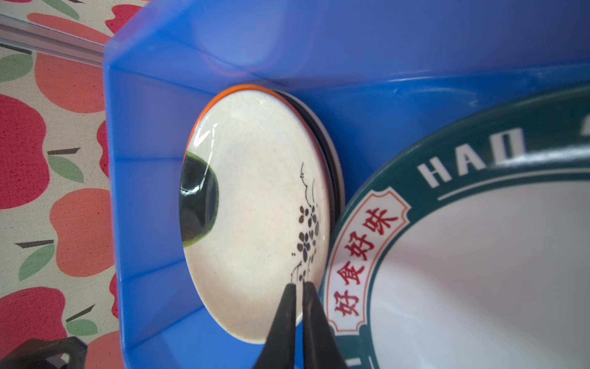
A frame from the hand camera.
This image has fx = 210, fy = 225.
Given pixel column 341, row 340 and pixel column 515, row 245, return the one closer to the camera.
pixel column 515, row 245
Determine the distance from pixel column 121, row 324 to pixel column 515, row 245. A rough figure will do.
276 millimeters
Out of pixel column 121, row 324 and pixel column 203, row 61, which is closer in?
pixel column 203, row 61
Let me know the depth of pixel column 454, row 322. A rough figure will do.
95 millimeters
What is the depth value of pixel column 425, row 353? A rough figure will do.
101 millimeters
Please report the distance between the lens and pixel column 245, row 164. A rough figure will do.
154 millimeters
